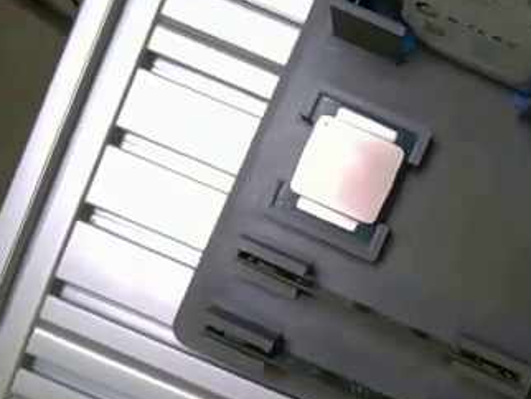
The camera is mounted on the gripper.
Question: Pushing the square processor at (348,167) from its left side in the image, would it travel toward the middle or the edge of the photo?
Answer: the edge

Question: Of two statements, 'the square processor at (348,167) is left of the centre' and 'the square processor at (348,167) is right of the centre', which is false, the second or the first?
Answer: the first

